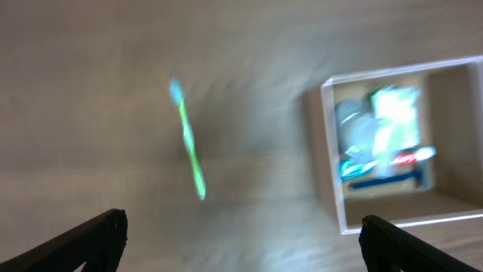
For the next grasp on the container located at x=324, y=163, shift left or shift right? Right.
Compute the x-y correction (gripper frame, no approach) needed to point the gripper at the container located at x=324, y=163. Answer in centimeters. Right: 11.0 centimeters, down: 10.2 centimeters.
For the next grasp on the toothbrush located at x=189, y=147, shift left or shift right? Left.
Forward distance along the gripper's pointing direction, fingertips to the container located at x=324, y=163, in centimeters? 20.6 centimeters.
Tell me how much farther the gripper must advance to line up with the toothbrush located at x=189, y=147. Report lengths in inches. 11.0 inches.
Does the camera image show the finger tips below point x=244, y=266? No.
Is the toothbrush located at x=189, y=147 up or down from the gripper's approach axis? Down.
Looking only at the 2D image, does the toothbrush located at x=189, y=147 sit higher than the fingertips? Yes.
